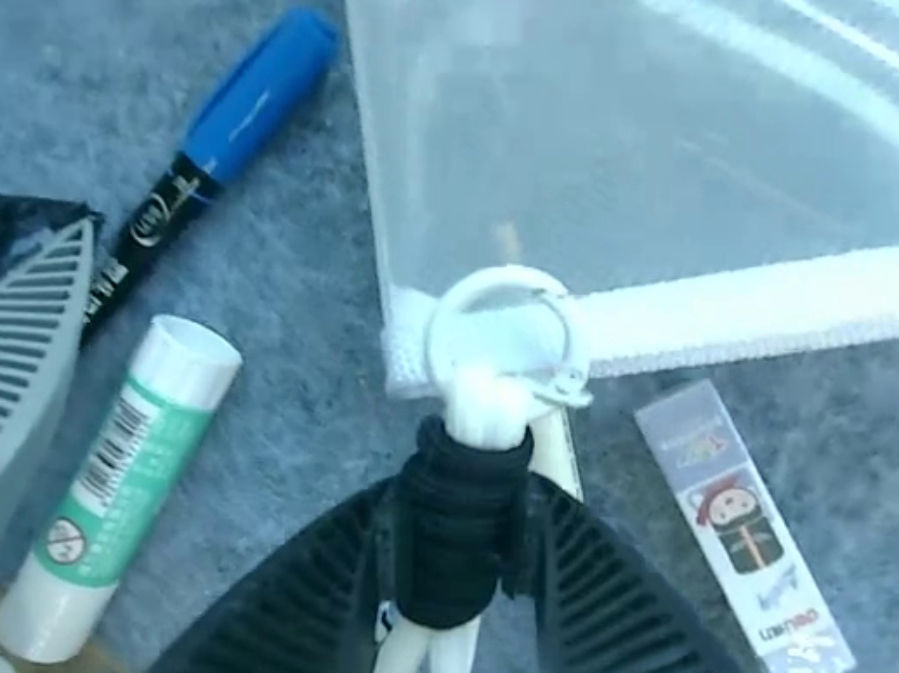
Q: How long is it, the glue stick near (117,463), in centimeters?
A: approximately 8.3 centimeters
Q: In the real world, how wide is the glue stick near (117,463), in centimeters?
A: approximately 1.9 centimeters
